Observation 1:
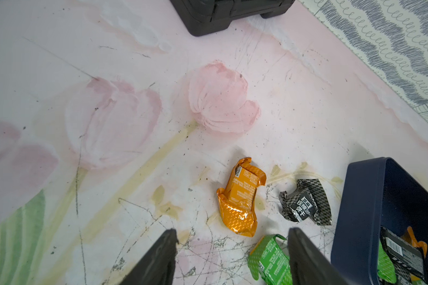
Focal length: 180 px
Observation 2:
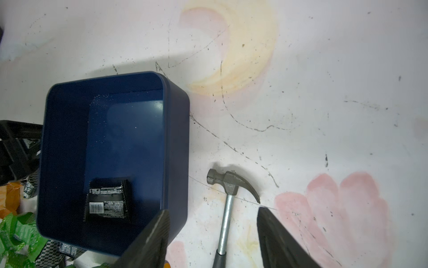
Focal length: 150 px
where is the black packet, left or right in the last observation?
left
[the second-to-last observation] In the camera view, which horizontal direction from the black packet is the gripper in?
left
